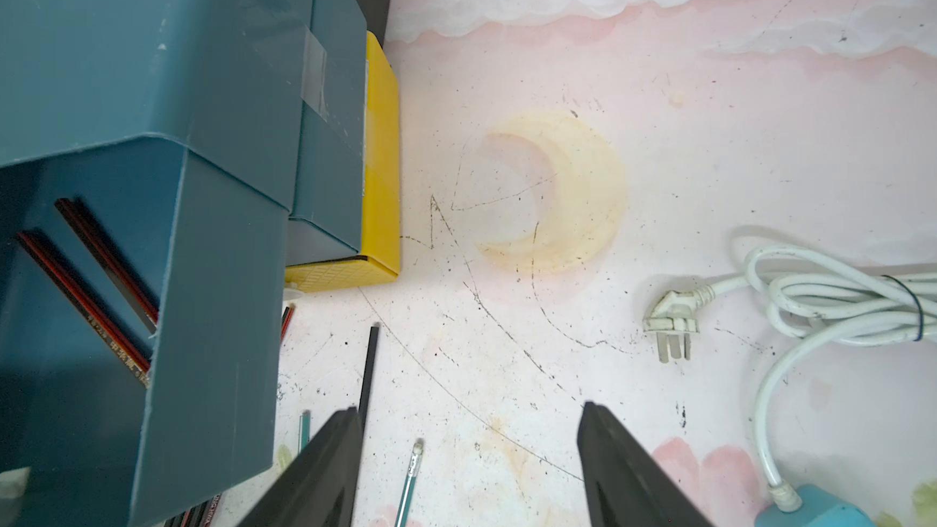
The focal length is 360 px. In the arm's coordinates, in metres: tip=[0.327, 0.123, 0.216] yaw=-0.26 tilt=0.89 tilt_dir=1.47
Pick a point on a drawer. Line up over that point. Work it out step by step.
Drawer: at (123, 75)
Spot straight below the gripper: (518, 405)
Error right in the picture ≈ -0.129 m
Error up in the picture ≈ 0.110 m
Picture right, in the arm's axes = (cos(yaw), sin(yaw)) = (cos(-0.26), sin(-0.26)) = (0.966, -0.257)
Picture up, in the arm's axes = (-sin(yaw), cos(yaw)) = (0.257, 0.966)
Move = error right × picture right + error up × picture up = -0.129 × (0.966, -0.257) + 0.110 × (0.257, 0.966) = (-0.096, 0.139) m
Target = tip + move = (0.327, 0.123) + (-0.096, 0.139) = (0.231, 0.262) m
Distance to move = √((-0.096)² + 0.139²) = 0.169 m
Already lined up (within 0.02 m)? 0.169 ≥ 0.02, so no
